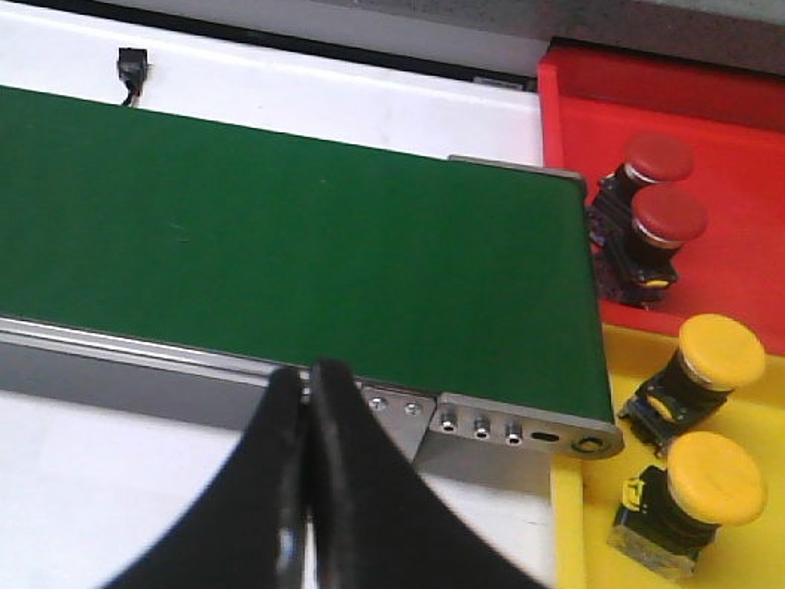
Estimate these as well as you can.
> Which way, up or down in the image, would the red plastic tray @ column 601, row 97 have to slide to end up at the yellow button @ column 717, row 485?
down
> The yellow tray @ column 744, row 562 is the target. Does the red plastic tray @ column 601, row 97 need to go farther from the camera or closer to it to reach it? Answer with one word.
closer
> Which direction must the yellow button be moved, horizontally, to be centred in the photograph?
left
